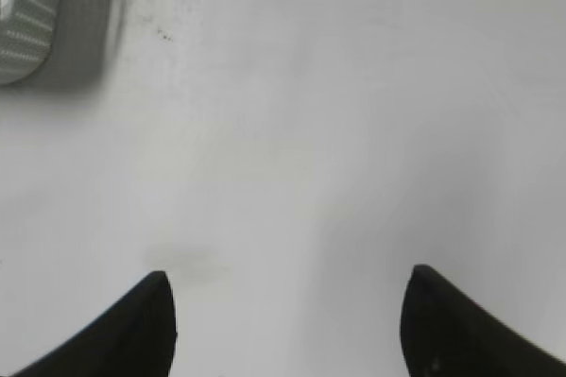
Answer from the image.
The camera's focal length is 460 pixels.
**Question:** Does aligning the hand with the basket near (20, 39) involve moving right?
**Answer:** no

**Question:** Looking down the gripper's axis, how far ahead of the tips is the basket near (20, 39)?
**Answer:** It's 18.8 centimeters.

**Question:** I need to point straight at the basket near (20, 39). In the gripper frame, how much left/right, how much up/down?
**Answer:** Move the gripper 15.1 centimeters left and 5.2 centimeters up.

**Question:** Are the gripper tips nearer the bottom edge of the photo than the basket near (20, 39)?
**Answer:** Yes.

